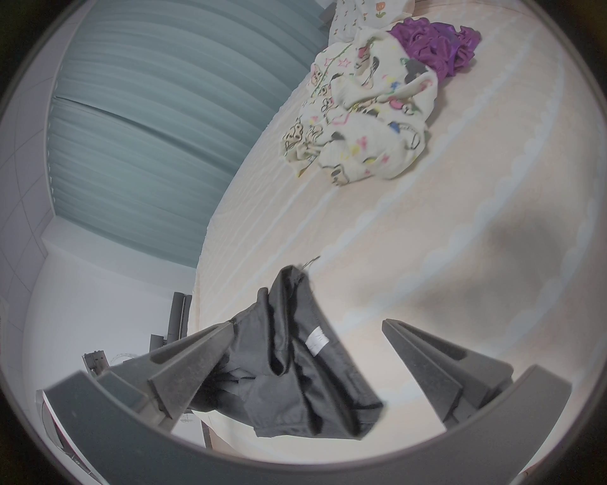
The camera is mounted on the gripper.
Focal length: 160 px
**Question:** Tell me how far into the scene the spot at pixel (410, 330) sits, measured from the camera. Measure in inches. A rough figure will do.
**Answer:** Roughly 3 in from the viewpoint.

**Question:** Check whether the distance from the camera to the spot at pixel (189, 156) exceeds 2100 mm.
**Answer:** nope

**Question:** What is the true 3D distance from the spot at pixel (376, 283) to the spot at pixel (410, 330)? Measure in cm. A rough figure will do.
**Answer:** About 7 cm apart.

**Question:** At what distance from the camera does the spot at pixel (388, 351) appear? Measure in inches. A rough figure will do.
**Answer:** Roughly 4 in from the viewpoint.

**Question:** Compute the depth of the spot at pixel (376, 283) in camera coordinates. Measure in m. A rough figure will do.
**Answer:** It's about 0.14 m away.

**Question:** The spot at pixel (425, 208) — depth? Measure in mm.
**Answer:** The spot at pixel (425, 208) sits about 123 mm away.

